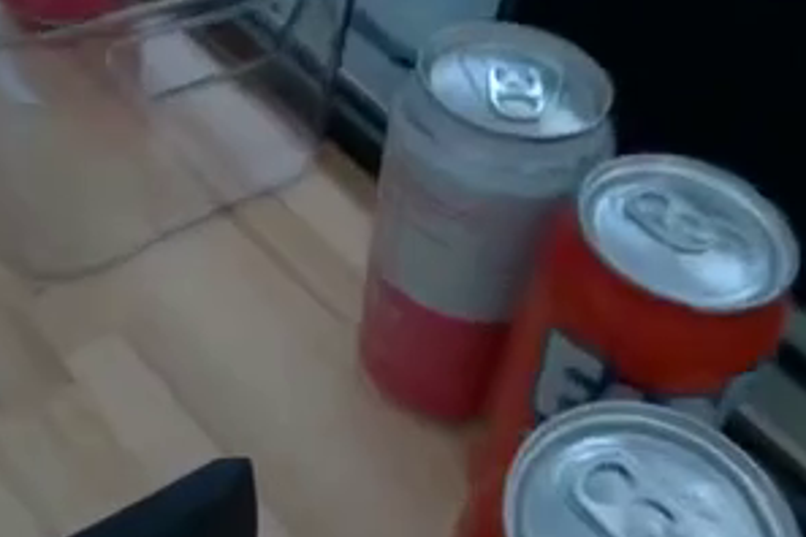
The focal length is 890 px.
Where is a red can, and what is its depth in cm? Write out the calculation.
Pixel: (658, 307)
Endpoints: (528, 293), (750, 373)
Size in pixels = √((750 - 528)² + (373 - 293)²) = 236 px
Physical size ≈ 5.6 cm
Distance from the camera = focal length × physical size / size in pixels = 890 × 5.6 / 236 = 21.1 cm
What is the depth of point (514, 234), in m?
0.241
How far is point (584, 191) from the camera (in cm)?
21.1
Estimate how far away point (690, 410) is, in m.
0.210
